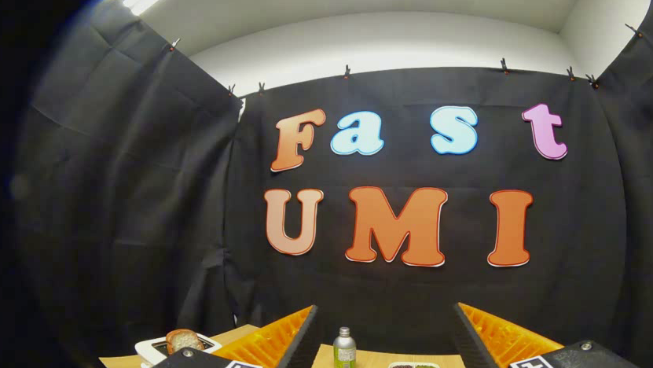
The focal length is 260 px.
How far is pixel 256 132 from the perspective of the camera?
4.732ft

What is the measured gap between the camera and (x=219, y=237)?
1279 mm

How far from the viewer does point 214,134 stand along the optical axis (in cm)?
140.0

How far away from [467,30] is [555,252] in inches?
77.01

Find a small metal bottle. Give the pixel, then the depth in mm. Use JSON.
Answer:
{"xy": [345, 352], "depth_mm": 571}

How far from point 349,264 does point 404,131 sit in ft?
2.174

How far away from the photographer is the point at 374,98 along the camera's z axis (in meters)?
1.148

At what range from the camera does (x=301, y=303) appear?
1.036m

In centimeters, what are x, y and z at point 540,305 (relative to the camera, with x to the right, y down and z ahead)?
(76.7, 52.0, 60.5)

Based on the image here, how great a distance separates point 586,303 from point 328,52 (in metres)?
2.446

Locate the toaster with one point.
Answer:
(154, 348)

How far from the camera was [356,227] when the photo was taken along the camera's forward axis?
991 mm

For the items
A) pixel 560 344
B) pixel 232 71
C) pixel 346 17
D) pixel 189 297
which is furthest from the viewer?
pixel 232 71

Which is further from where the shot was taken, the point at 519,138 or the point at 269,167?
the point at 269,167

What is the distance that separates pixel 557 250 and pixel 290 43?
2.618 meters

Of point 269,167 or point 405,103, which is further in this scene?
point 269,167

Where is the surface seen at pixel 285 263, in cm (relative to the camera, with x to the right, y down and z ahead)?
(-19.9, 40.3, 111.8)

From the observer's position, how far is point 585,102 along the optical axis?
698mm

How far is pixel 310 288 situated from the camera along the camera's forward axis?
103.1cm
